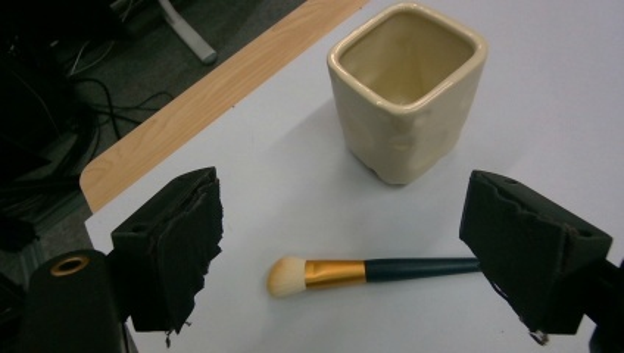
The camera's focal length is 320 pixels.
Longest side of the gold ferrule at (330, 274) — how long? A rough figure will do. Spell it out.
two inches
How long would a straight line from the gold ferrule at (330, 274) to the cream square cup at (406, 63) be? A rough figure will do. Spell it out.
seven inches
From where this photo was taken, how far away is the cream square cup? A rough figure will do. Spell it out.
ten inches
